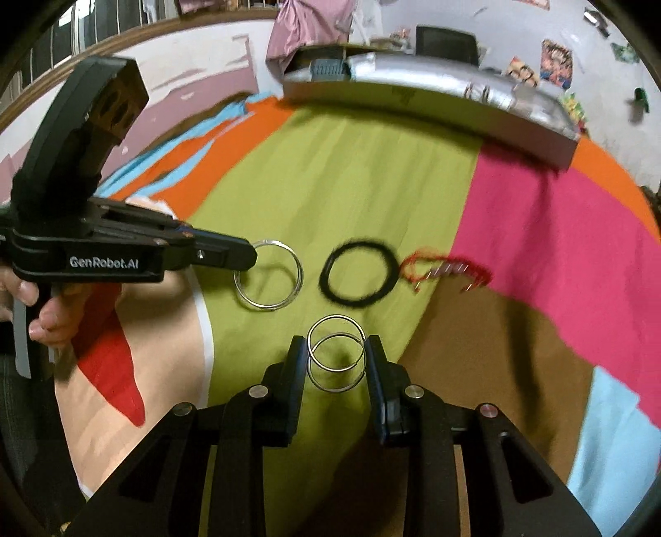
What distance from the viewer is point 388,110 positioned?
0.22m

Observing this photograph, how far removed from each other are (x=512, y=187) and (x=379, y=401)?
7.88 inches

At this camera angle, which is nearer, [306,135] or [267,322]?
[267,322]

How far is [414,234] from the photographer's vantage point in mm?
194

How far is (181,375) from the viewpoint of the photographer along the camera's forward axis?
14.4 cm

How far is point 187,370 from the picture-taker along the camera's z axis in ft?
0.48

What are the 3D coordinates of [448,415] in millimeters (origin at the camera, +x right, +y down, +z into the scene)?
(38, 45, 67)

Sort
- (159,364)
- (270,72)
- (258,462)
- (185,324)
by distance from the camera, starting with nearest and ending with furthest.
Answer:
(258,462)
(159,364)
(185,324)
(270,72)

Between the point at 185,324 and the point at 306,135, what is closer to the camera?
the point at 185,324

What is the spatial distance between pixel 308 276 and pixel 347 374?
84mm

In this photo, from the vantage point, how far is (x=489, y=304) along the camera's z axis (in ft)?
0.50

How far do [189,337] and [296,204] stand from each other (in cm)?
14.6

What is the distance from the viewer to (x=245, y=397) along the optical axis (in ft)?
0.24

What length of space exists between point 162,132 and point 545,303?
46.25 inches

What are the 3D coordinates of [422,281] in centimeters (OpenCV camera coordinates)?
(6.7, 0.2, 17.8)

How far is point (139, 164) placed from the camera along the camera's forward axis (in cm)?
62.1

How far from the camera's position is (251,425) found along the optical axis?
6.2cm

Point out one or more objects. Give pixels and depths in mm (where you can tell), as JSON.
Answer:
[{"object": "black fabric hair band", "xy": [357, 273]}, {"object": "large silver metal ring", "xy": [268, 274]}, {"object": "red braided cord bracelet", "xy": [446, 268]}, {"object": "long grey tray", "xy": [433, 97], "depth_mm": 167}, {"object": "multicoloured patchwork cloth", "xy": [372, 186], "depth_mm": 216}]
